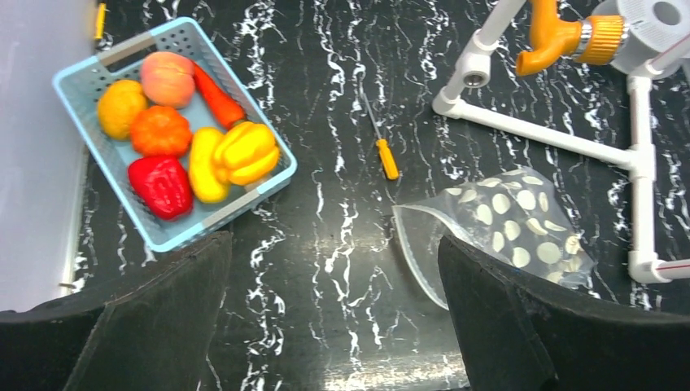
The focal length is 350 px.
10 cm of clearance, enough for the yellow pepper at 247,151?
Yep.
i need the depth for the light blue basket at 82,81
Approximately 48.5 cm.
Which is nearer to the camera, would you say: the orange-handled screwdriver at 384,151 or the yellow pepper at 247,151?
The yellow pepper.
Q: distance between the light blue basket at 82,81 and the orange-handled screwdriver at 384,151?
Approximately 44.6 cm.
